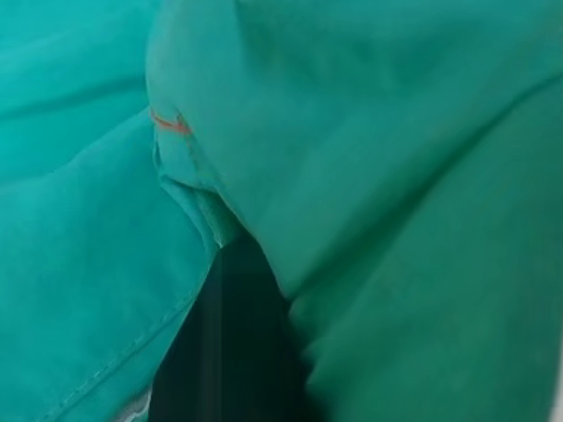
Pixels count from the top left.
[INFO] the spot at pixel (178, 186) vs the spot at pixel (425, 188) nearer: spot at pixel (425, 188)
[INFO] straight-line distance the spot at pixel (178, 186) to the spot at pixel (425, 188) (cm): 4
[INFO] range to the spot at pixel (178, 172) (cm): 9
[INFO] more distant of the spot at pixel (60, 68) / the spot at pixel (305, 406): spot at pixel (60, 68)
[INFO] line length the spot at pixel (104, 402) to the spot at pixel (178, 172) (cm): 4
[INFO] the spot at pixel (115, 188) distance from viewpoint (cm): 10
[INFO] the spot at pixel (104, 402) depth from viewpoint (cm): 9
